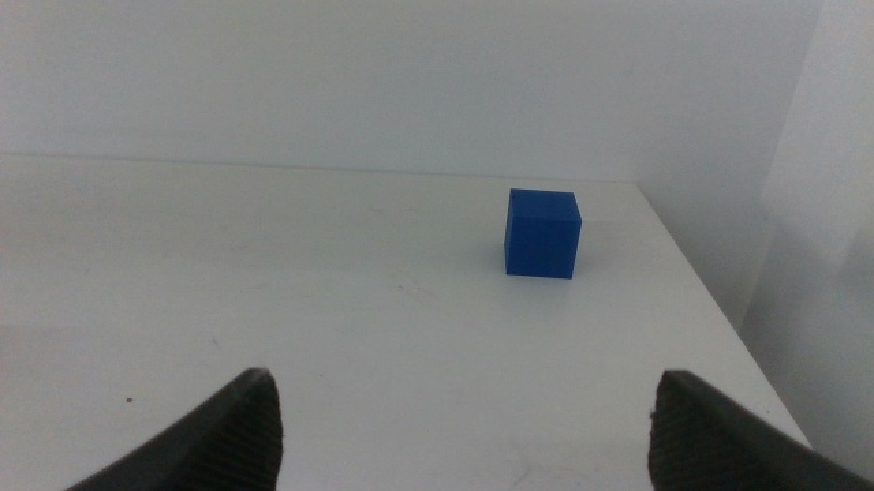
is the blue cube on the gripper's right side
a) No b) Yes
b
Quick check: fingertips to the blue cube, along the approach axis, how far?
a) 19.3 centimetres b) 93.3 centimetres c) 55.2 centimetres d) 32.6 centimetres
d
